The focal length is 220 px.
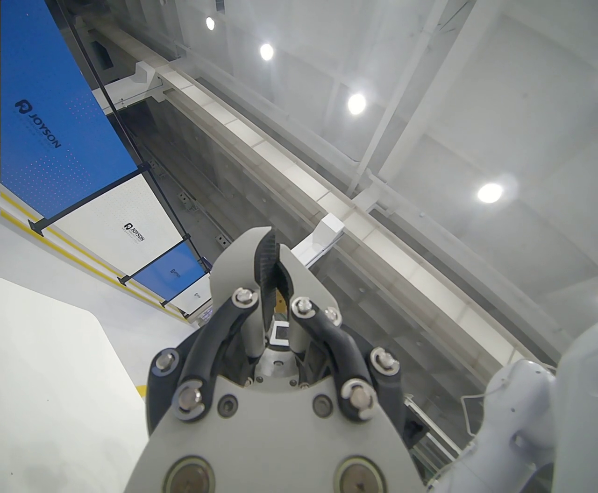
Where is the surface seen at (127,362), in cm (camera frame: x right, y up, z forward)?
(-133.0, -96.0, 183.1)

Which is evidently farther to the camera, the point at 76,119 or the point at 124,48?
the point at 124,48

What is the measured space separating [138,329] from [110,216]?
128.2 centimetres

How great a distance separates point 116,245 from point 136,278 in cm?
83.1

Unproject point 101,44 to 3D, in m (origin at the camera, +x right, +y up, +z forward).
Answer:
(-8.410, 9.455, 9.176)

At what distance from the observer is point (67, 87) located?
1.367 metres

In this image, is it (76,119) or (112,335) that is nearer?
(76,119)

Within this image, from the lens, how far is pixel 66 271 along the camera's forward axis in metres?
1.858

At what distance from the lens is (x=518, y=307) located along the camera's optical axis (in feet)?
17.395

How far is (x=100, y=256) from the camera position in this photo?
2.545 meters

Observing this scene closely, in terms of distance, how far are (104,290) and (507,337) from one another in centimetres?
865.0

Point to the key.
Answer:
[280, 299]

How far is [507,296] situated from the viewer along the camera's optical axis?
5.430 meters

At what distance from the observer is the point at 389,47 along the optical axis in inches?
176.33

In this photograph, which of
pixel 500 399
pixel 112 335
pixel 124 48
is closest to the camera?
pixel 500 399

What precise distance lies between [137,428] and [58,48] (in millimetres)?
2108

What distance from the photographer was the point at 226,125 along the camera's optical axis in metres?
7.974

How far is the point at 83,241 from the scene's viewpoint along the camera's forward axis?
2.252 metres
